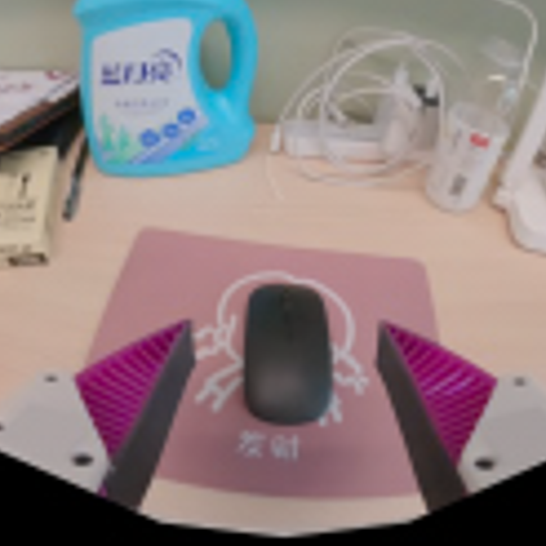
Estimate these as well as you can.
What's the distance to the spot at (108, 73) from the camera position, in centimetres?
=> 29.0
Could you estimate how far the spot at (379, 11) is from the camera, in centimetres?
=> 34.2
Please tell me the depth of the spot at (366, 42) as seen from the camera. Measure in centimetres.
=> 37.3
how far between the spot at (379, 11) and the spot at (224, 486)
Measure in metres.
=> 0.461
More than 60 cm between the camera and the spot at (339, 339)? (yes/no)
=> no
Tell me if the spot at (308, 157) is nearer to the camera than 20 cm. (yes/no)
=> no
